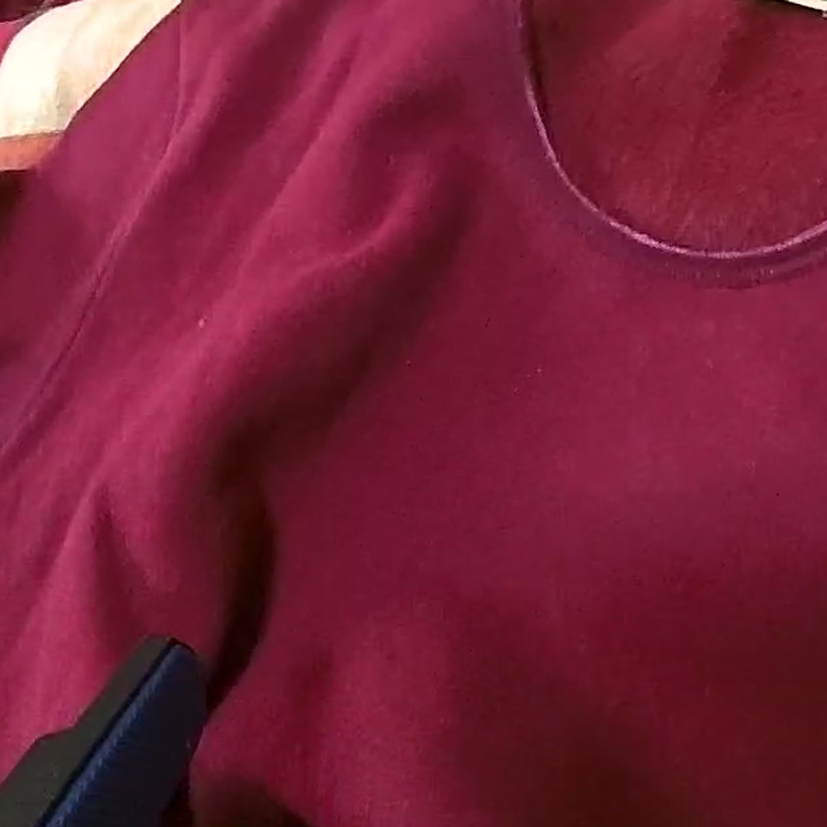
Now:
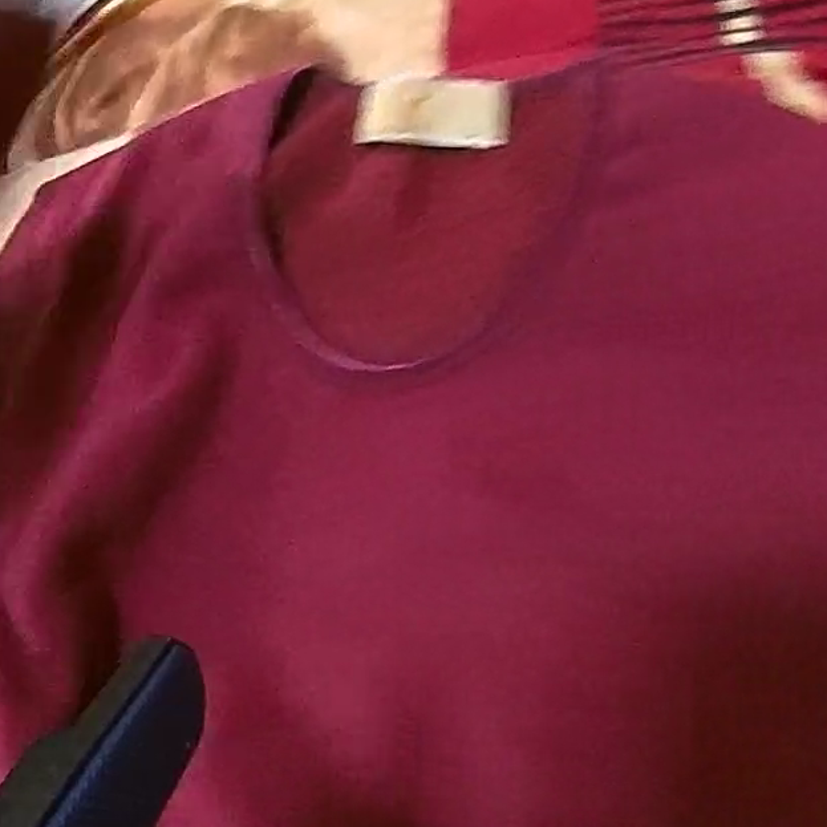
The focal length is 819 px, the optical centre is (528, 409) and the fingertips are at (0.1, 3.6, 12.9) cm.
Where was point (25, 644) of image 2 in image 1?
[141, 567]
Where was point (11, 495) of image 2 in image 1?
[114, 359]
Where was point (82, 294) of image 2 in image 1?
[239, 121]
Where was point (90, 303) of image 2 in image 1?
[249, 134]
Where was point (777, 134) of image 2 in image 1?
out of view
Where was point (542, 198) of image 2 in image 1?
out of view
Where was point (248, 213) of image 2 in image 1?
[512, 37]
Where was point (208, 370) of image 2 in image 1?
[435, 228]
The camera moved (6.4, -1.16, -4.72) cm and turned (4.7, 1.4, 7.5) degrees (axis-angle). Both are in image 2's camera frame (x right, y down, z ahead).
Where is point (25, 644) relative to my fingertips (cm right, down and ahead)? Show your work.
Same point in image 1: (141, 567)
Lens distortion: too large to triangulate
Estimated depth ≈ 18.6 cm
Right of the camera ≈ -13.7 cm
Down from the camera ≈ 6.4 cm
From the fingertips = (right, down, depth) − fingertips = (-13.7, 6.4, 18.6) − (0.1, 3.6, 12.9) = (-13.8, 2.8, 5.7) cm
Between the fingers? no
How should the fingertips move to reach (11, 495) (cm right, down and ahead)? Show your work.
Same point in image 1: (114, 359)
Lens distortion: too large to triangulate
Estimated depth ≈ 23.1 cm
Right of the camera ≈ -17.1 cm
Down from the camera ≈ 2.8 cm
From the fingertips = (right, down, depth) − fingertips = (-17.1, 2.8, 23.1) − (0.1, 3.6, 12.9) = (-17.2, -0.8, 10.2) cm
Between the fingers? no
